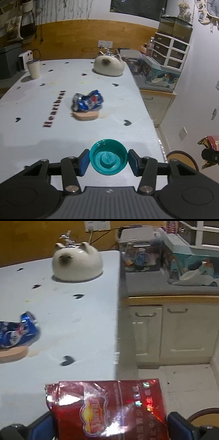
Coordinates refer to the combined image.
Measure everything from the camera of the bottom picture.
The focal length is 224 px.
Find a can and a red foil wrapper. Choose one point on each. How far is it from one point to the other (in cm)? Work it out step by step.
Can: at (15, 332), depth ≈ 43.5 cm
Red foil wrapper: at (109, 416), depth ≈ 12.6 cm
Gap across the image ≈ 22.5 cm
Depth gap = 43.5 - 12.6 = 30.9 cm
Distance = sqrt(gap across the image^2 + depth gap^2) = sqrt(22.5^2 + 30.9^2) = 38.2 cm
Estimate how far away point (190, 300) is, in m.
1.029
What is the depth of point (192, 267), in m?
0.955
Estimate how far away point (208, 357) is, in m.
1.325
